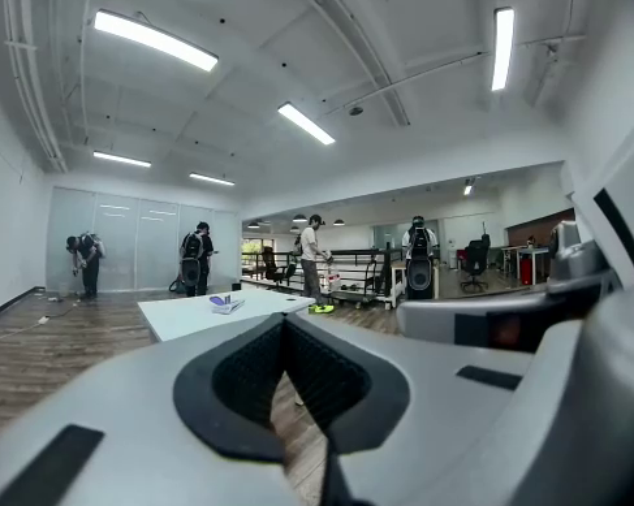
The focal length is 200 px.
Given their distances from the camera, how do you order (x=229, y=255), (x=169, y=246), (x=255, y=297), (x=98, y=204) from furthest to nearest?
1. (x=229, y=255)
2. (x=169, y=246)
3. (x=98, y=204)
4. (x=255, y=297)

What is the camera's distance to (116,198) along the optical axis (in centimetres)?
305.5

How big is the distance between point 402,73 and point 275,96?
6.819ft

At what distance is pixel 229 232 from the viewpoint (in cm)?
577.4

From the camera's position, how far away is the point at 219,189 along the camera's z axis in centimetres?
540.1

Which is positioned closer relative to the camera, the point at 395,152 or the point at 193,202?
the point at 395,152

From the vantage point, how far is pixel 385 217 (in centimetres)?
655.9

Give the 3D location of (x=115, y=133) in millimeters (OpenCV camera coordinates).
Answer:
(-4032, -2323, 2212)

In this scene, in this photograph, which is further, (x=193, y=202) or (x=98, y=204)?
(x=193, y=202)

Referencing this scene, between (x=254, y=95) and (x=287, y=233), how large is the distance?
451.5 centimetres

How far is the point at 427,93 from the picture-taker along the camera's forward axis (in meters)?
2.46

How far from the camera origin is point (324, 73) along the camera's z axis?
2.20 meters

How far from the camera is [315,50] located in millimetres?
1772

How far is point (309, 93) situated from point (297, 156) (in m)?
2.07

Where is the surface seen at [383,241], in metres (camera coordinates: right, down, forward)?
(2.261, -0.365, 6.693)

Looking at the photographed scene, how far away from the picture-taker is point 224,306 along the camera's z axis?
3.030 ft

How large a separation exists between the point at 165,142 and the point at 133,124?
845mm

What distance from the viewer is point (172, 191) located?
13.827ft

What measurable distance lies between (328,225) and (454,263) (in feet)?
15.28

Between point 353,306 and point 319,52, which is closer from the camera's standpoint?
point 319,52

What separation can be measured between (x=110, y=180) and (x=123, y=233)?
53.96 inches

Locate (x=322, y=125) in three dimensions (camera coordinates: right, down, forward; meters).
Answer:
(0.179, -2.508, 3.415)

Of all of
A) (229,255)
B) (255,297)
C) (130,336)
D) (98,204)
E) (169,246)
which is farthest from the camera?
(229,255)
